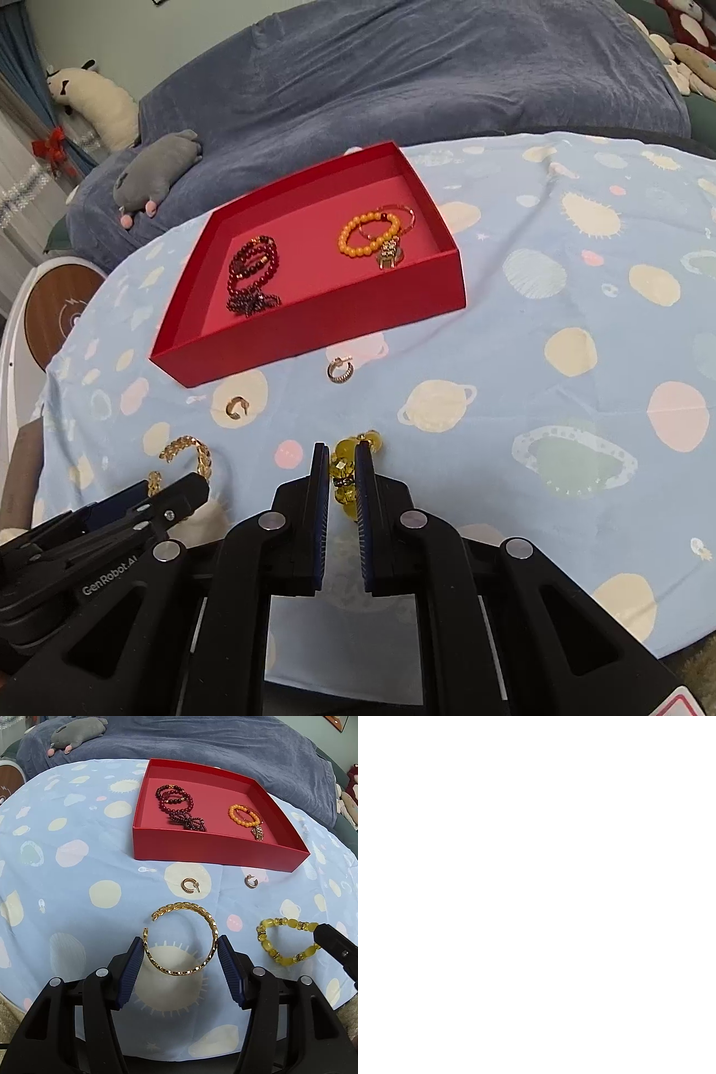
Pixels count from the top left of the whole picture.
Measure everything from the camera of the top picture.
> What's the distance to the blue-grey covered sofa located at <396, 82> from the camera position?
about 85.2 cm
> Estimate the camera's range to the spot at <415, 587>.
about 6.4 cm
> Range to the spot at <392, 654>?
about 11.6 cm
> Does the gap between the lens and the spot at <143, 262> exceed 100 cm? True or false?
false
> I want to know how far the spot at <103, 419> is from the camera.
about 29.7 cm
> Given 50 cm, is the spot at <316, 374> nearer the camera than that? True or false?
true
